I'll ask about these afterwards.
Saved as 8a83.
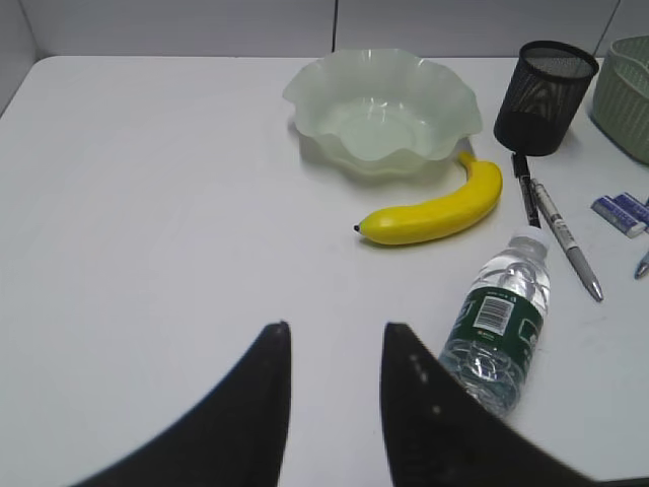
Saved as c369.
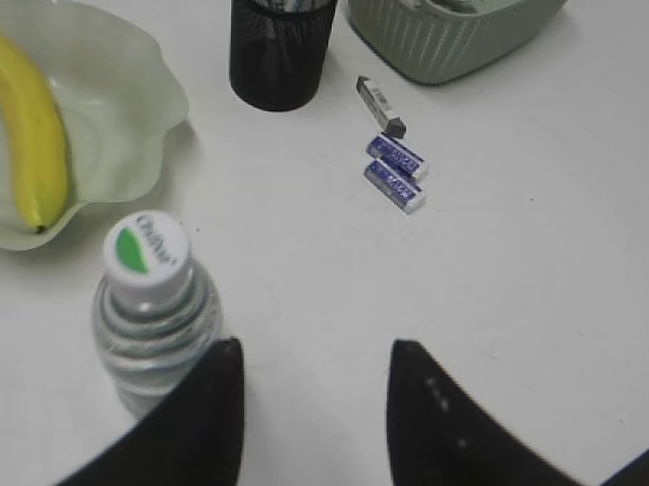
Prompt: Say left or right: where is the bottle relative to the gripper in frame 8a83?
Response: Right

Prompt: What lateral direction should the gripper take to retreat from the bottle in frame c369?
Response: Right

